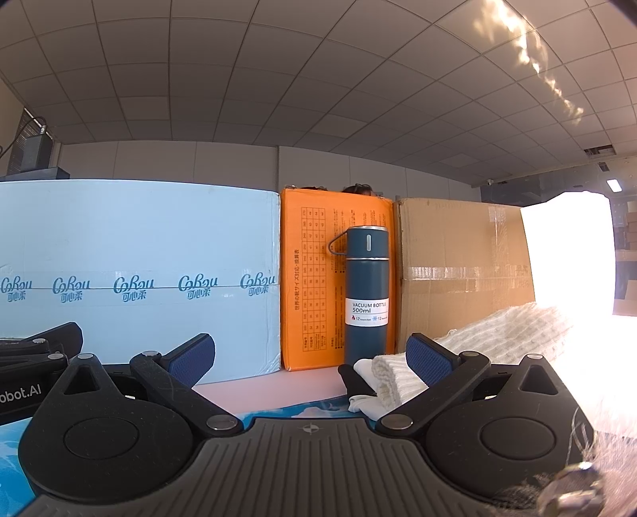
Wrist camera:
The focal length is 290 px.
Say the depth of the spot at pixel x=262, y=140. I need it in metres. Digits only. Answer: 3.98
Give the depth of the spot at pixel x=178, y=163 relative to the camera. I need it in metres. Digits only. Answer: 3.69
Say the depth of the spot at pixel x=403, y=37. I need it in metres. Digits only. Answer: 1.72
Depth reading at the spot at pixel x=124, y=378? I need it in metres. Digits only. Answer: 0.08
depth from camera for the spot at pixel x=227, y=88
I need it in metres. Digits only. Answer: 2.55
